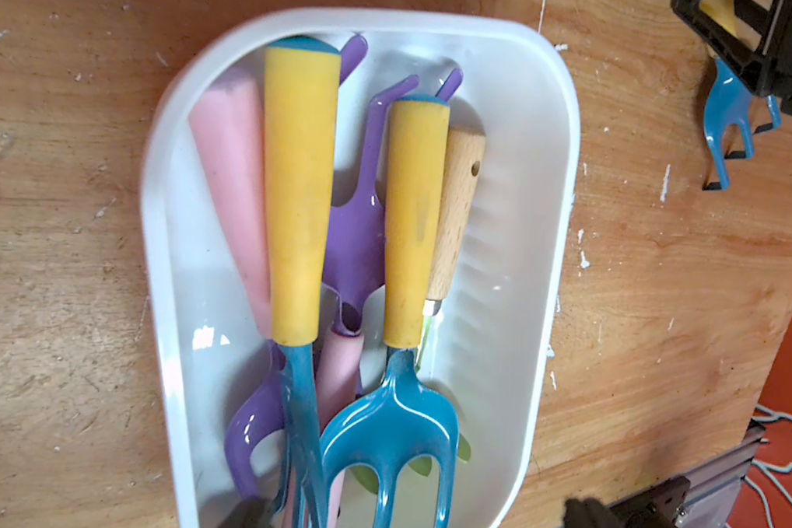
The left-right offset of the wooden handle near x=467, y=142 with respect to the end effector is 2.6 cm right.
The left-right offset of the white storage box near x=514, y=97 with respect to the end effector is 4.5 cm right.
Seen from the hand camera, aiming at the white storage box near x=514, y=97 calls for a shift up.
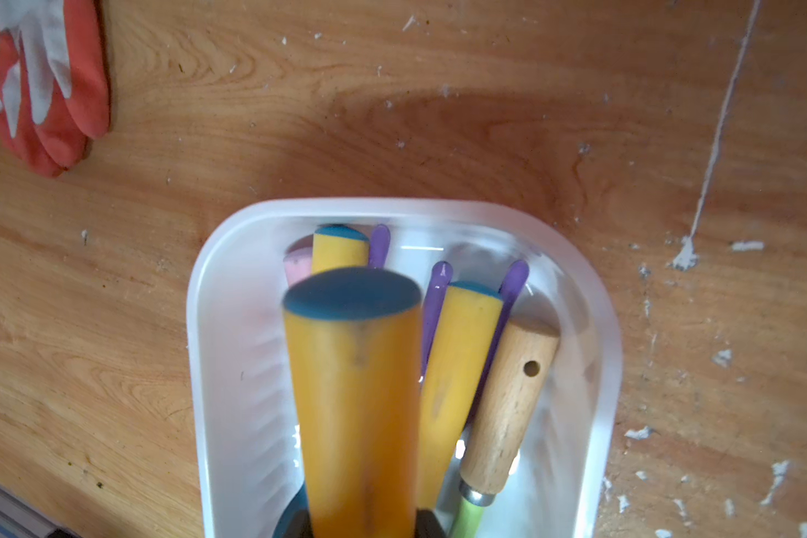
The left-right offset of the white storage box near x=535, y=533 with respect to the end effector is 8.4 cm right.
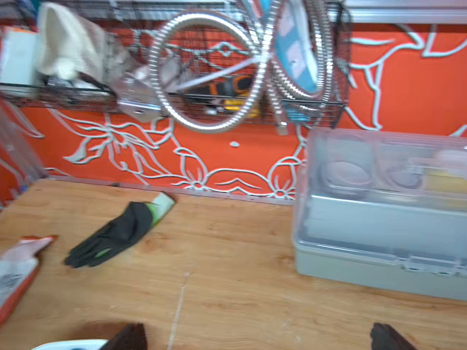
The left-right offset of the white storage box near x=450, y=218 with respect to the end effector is 26.4 cm right.
